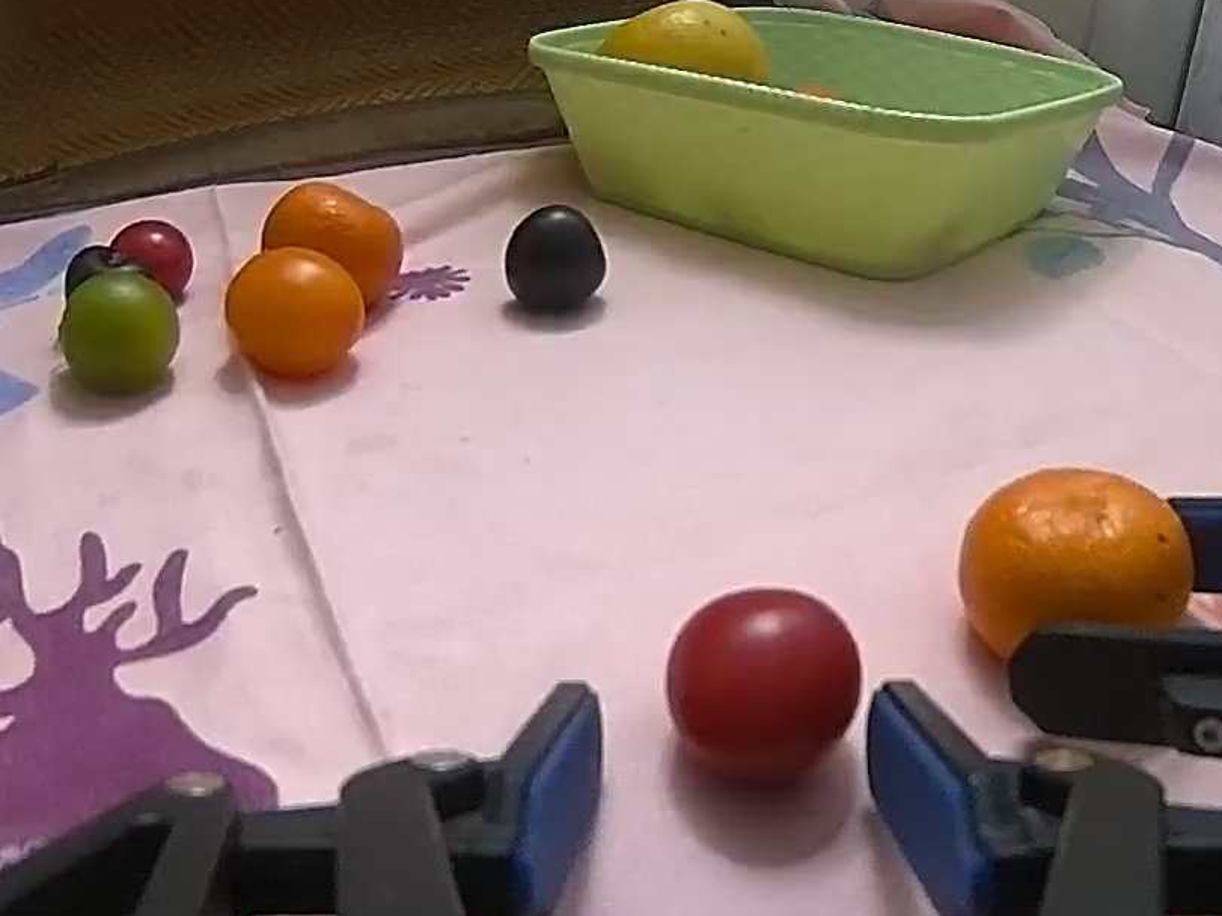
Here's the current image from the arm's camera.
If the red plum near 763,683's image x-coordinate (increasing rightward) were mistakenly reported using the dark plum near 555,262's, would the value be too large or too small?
too small
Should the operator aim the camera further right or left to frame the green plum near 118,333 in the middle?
left
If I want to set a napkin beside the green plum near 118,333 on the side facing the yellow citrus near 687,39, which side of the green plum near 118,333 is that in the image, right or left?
right
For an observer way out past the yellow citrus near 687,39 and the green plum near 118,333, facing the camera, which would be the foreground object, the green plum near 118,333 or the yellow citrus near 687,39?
the yellow citrus
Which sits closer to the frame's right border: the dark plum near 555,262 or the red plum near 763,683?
the red plum
